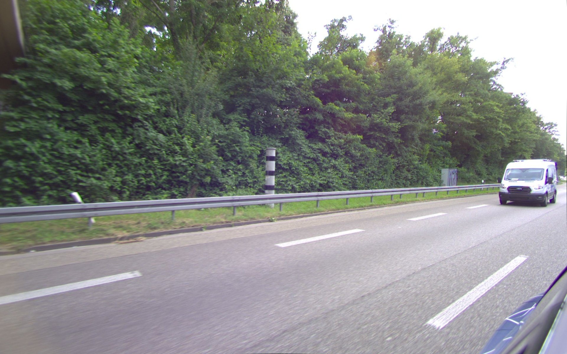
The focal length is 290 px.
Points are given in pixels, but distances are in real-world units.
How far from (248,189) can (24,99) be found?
7.52 metres

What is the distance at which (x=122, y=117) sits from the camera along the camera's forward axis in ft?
34.4

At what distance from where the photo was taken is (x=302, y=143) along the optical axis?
51.5ft

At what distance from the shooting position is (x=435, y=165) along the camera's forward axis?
2574 cm

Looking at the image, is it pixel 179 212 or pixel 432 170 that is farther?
pixel 432 170

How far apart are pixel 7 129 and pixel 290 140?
36.4 ft

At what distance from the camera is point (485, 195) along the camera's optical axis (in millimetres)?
22270

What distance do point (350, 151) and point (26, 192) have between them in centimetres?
1486

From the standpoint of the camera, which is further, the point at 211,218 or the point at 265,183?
the point at 265,183

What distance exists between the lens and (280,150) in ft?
47.7

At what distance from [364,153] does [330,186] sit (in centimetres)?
415

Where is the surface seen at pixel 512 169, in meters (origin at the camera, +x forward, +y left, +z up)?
(17.01, -13.50, 0.23)

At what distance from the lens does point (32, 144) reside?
804cm

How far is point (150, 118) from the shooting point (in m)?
11.1

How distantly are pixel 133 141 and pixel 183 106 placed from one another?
288 cm

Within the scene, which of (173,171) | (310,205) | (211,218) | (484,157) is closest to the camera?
(211,218)

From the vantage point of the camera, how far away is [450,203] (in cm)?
1595

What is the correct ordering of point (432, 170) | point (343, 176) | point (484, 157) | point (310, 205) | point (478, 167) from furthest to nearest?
point (484, 157)
point (478, 167)
point (432, 170)
point (343, 176)
point (310, 205)

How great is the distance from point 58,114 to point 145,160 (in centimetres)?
289

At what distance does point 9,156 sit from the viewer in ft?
26.3

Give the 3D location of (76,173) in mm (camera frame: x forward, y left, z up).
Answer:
(8861, 6159, -7)

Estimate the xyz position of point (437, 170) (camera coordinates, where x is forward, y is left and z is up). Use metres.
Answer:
(26.35, -14.18, 0.29)

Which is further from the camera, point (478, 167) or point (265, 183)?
point (478, 167)
